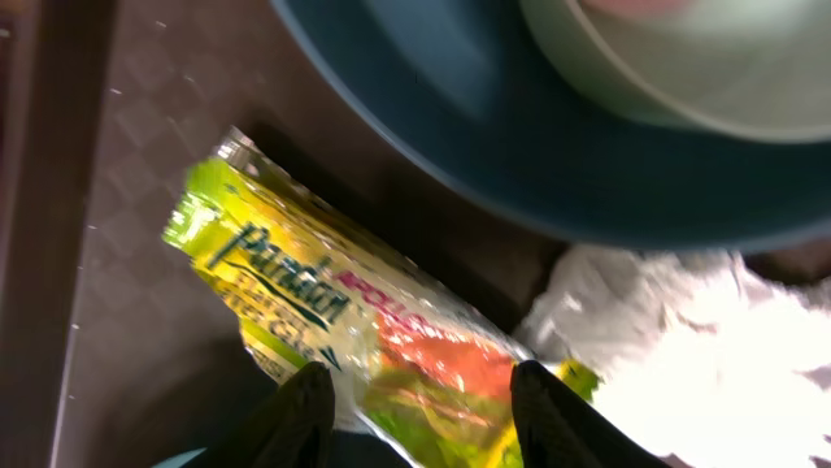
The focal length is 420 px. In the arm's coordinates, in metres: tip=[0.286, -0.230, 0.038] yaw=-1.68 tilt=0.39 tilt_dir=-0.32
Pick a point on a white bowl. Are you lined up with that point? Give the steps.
White bowl: at (658, 64)
Where the gripper would land: (404, 331)
Error right in the picture ≈ 0.081 m
Error up in the picture ≈ 0.087 m
Picture right, in the arm's axes = (cos(yaw), sin(yaw)) = (cos(-1.68), sin(-1.68)) = (-0.109, -0.994)
Picture up, in the arm's axes = (-sin(yaw), cos(yaw)) = (0.994, -0.109)
Move = error right · picture right + error up · picture up = 0.081 · (-0.109, -0.994) + 0.087 · (0.994, -0.109) = (0.078, -0.090) m
Target = tip + move = (0.286, -0.230) + (0.078, -0.090) = (0.364, -0.320) m
Length of the move = √(0.078² + (-0.090)²) = 0.119 m
Lined up (within 0.02 m)? 0.119 ≥ 0.02, so no
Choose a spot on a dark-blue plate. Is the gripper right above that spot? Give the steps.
Dark-blue plate: at (434, 64)
Where the gripper would land: (404, 331)
Error right in the picture ≈ 0.008 m
Error up in the picture ≈ 0.084 m
Picture right, in the arm's axes = (cos(yaw), sin(yaw)) = (cos(-1.68), sin(-1.68)) = (-0.109, -0.994)
Picture up, in the arm's axes = (-sin(yaw), cos(yaw)) = (0.994, -0.109)
Move = error right · picture right + error up · picture up = 0.008 · (-0.109, -0.994) + 0.084 · (0.994, -0.109) = (0.083, -0.017) m
Target = tip + move = (0.286, -0.230) + (0.083, -0.017) = (0.369, -0.247) m
Length of the move = √(0.083² + (-0.017)²) = 0.085 m
Lined up (within 0.02 m)? 0.085 ≥ 0.02, so no
